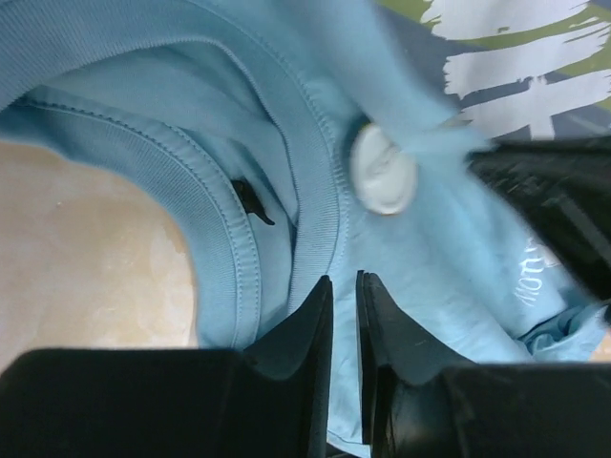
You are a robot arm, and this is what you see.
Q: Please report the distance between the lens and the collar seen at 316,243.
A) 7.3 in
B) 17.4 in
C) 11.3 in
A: A
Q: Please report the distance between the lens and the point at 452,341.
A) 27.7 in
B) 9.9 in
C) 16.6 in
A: B
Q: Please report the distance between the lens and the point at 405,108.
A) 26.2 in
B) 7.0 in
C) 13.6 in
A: B
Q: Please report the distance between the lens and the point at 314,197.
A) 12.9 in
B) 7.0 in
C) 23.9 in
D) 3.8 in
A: B
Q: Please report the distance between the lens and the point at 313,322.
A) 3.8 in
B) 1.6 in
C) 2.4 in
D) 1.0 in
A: A
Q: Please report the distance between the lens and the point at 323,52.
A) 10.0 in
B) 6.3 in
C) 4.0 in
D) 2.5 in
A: B
